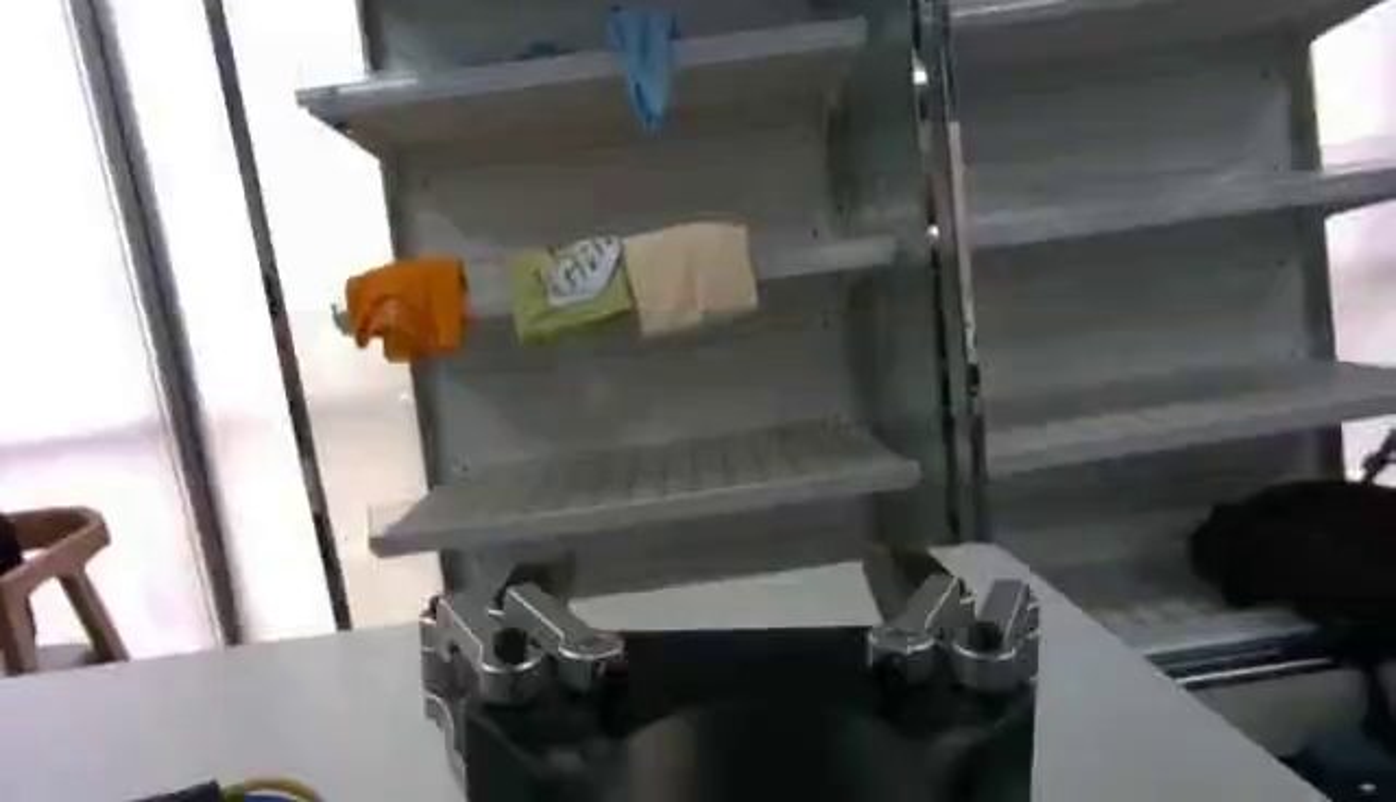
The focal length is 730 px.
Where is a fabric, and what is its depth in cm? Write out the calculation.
Pixel: (690, 271)
Edge pixels: (632, 288), (752, 264)
Apparent span = √((752 - 632)² + (288 - 264)²) = 122 px
Physical span ≈ 19.1 cm
Distance = focal length · physical span / apparent span = 730 · 19.1 / 122 = 114.3 cm
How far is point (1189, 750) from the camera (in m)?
0.350
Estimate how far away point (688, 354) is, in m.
1.523
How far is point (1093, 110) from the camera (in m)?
1.489
